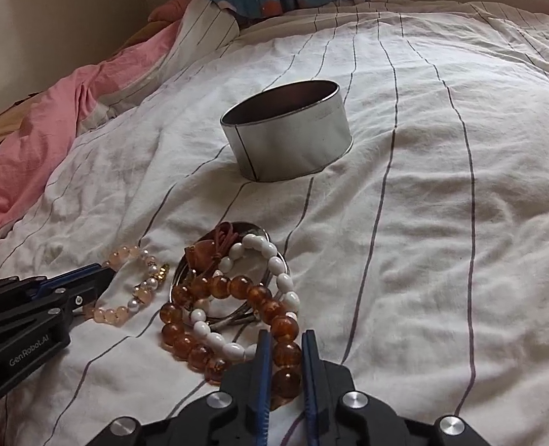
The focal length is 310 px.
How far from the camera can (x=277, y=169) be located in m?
0.223

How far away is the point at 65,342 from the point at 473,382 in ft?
0.568

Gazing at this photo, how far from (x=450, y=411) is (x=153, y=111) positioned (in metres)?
0.505

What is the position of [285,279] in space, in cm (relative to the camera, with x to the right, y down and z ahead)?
(0.5, 2.6, 14.5)

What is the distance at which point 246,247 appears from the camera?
170mm

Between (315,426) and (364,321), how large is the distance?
2.59 inches

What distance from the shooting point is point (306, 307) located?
13.8cm

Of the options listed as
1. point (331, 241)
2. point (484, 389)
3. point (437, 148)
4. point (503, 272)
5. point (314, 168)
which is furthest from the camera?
point (314, 168)

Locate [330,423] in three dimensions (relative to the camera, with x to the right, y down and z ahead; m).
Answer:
(0.014, 0.050, 0.065)

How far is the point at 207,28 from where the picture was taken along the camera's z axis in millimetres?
717

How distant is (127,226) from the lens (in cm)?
21.3

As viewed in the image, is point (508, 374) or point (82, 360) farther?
point (82, 360)

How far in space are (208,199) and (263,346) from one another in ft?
0.465

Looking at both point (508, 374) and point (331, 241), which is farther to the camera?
point (331, 241)

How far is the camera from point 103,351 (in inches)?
5.04

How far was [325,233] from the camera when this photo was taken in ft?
0.555

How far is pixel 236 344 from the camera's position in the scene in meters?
0.123
